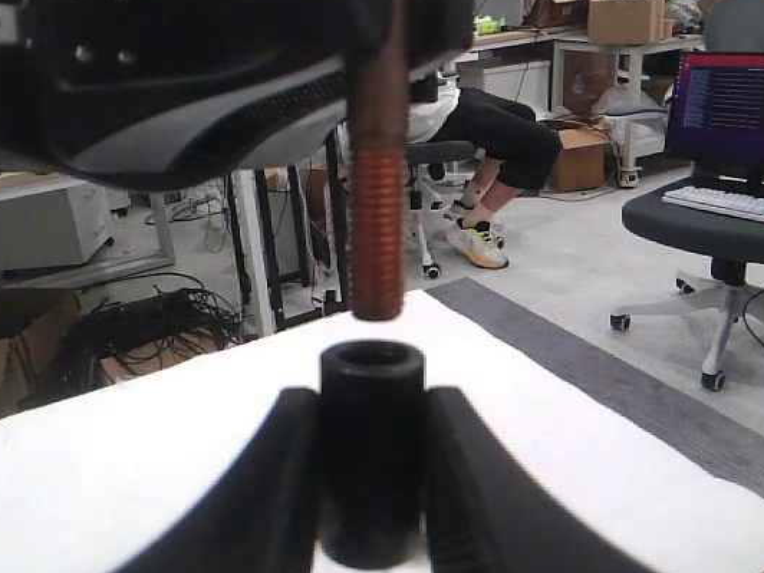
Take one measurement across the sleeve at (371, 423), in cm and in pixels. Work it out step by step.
Actual span: about 3.5 cm
Endpoints: (371, 341), (371, 570)
Span in pixels = 570 - 341 = 229 px
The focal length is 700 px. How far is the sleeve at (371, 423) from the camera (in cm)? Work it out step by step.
Depth = focal length * actual span / span in pixels = 700 * 3.5 / 229 = 10.7 cm
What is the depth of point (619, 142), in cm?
332.4
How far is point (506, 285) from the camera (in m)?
2.52
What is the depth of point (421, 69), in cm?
10.3
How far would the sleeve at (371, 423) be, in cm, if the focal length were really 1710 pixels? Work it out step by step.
Depth = focal length * actual span / span in pixels = 1710 * 3.5 / 229 = 26.1 cm
